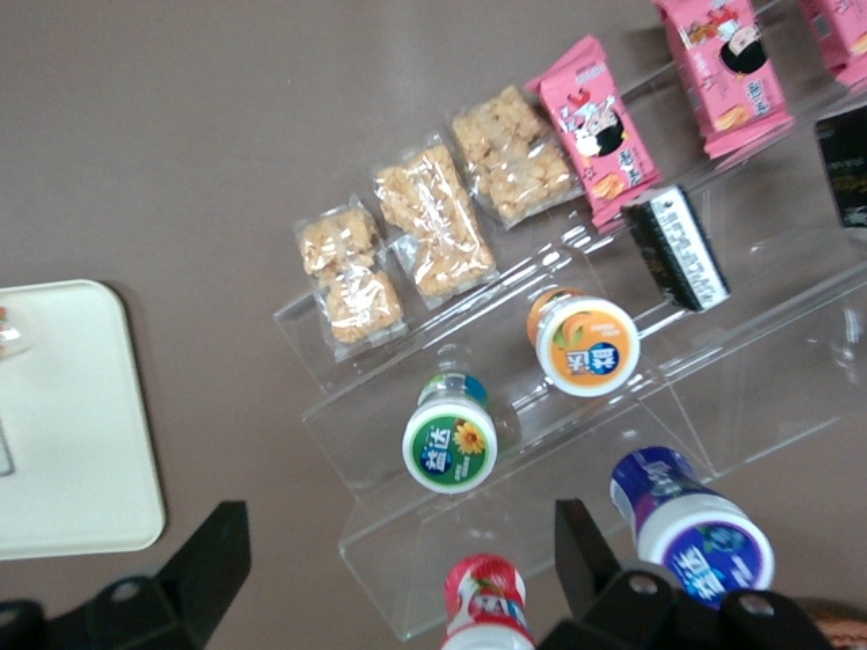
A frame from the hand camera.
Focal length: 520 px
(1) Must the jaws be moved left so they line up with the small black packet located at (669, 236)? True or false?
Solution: false
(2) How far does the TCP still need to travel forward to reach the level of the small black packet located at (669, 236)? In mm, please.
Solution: 162 millimetres
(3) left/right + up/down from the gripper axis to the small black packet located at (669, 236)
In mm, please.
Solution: right 143 millimetres and up 86 millimetres
